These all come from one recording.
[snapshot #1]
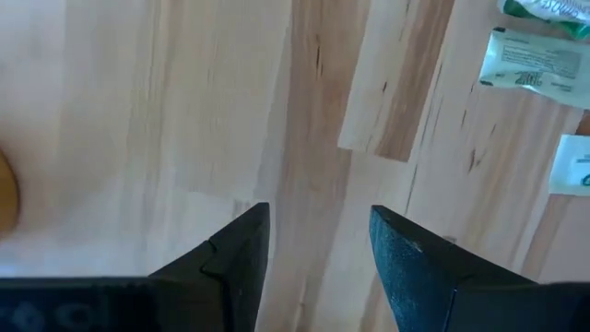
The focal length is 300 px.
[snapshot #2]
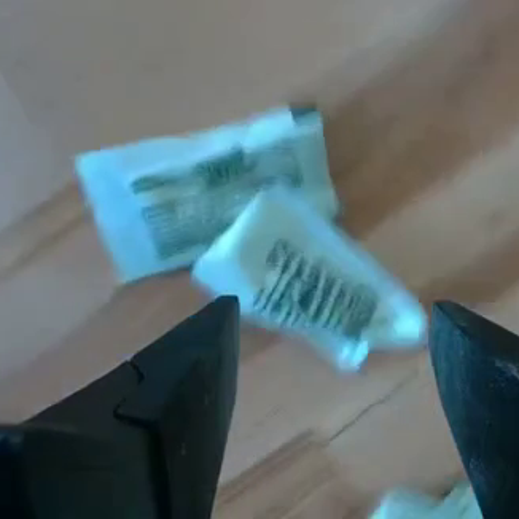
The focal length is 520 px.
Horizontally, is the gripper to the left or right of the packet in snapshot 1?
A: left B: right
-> A
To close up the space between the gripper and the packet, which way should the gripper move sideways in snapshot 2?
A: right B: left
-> B
